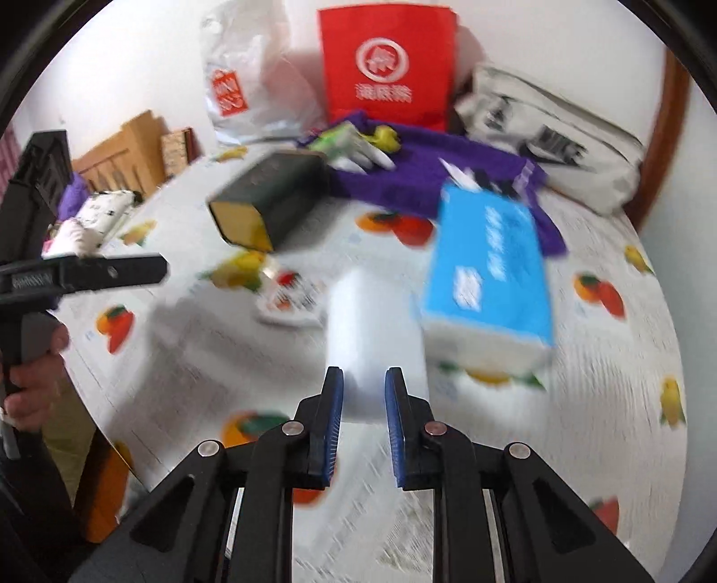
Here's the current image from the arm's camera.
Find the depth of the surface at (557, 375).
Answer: About 179 mm
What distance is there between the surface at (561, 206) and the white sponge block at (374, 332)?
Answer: About 384 mm
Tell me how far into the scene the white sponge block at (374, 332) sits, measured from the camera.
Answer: About 150 mm
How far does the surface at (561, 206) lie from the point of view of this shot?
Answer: About 326 mm
